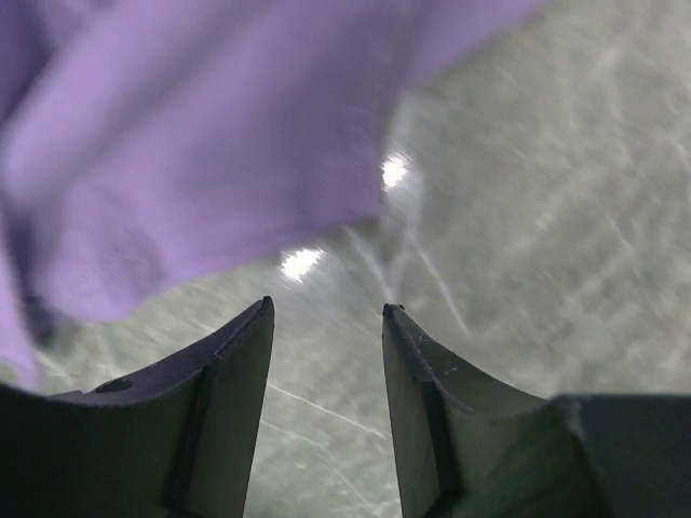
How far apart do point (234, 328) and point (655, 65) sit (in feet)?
0.53

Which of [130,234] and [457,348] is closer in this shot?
[130,234]

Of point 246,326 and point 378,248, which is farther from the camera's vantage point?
point 378,248

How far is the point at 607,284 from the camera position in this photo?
183 mm

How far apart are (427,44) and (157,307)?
0.464ft

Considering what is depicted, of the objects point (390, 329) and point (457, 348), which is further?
point (457, 348)

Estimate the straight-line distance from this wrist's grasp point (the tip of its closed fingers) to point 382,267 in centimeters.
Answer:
3.4

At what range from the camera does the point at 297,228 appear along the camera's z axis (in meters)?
0.16

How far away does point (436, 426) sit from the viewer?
6.5cm

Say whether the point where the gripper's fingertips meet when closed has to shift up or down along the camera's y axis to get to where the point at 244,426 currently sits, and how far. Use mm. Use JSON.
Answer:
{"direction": "down", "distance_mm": 26}

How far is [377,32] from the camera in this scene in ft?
0.43

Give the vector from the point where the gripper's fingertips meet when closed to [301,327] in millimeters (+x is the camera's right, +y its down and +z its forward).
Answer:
(-12, 11, 33)

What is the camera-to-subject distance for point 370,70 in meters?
0.14

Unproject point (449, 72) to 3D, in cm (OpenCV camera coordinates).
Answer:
(3.5, -6.2, 13.9)

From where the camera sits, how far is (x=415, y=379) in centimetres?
8.5

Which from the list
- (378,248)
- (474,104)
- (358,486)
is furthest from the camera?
(358,486)

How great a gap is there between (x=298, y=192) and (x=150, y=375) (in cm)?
8.9

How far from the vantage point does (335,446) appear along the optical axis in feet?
0.72

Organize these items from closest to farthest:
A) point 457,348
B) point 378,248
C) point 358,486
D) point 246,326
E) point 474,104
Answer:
point 246,326, point 474,104, point 378,248, point 457,348, point 358,486

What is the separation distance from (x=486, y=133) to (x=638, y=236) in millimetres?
83

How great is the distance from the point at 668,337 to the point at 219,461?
21.2cm

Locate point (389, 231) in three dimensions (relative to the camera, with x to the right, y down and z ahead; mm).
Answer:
(18, -12, 164)

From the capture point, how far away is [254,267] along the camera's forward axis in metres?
0.17

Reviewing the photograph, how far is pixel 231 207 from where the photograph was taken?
0.15 metres

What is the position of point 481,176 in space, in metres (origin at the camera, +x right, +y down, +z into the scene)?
(0.051, -0.032, 0.156)

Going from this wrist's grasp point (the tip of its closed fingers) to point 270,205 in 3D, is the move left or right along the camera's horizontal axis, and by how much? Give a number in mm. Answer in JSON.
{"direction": "left", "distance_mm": 21}

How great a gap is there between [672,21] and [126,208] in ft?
0.62
